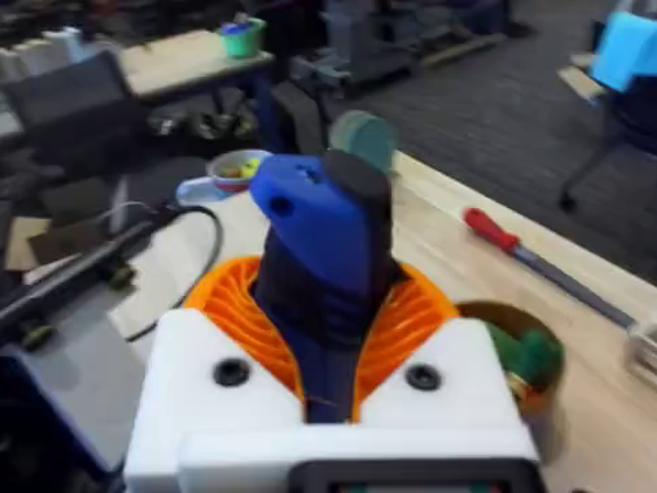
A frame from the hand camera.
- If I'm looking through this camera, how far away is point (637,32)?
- 163.2 centimetres
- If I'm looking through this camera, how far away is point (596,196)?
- 242.9 centimetres
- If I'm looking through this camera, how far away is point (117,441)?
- 32.2 centimetres
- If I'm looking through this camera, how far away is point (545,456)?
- 49.6 centimetres
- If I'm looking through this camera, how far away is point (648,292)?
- 65.8 centimetres
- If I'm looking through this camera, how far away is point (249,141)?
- 291.0 centimetres
